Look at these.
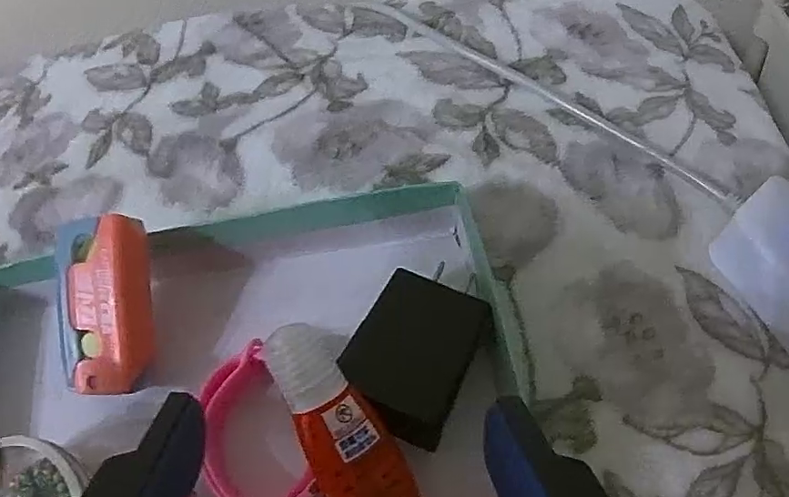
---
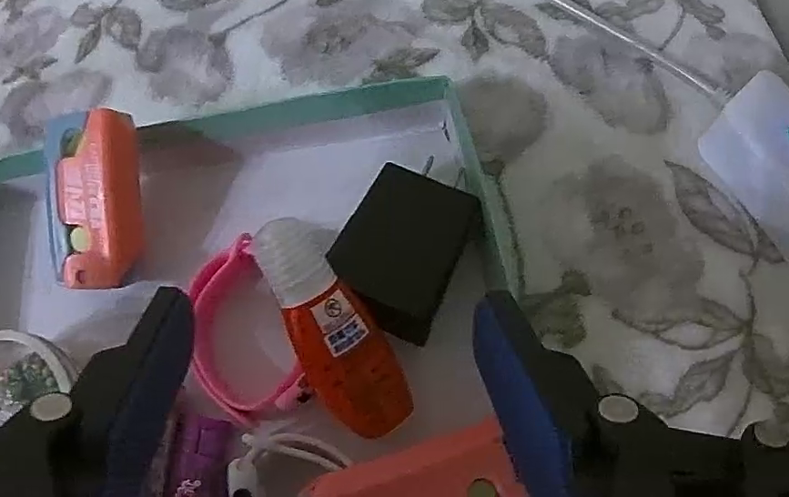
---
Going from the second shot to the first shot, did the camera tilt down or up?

up

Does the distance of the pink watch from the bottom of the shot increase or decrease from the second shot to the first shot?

decrease

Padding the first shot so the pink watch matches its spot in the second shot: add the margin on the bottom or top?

bottom

